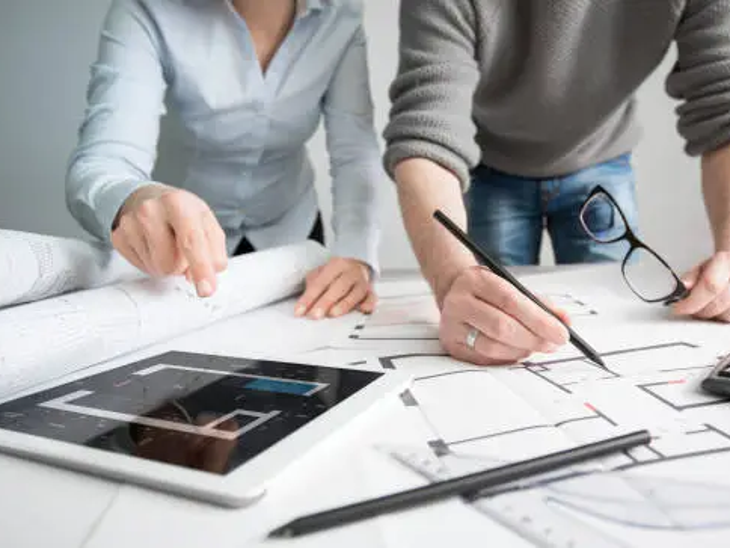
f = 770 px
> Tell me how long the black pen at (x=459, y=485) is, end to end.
16.6 centimetres
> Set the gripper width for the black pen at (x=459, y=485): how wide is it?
0.7 centimetres
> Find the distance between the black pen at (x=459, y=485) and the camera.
32.5 centimetres
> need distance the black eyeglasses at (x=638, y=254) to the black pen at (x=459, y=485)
42.0 centimetres
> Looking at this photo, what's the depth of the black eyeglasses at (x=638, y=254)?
69.4 centimetres
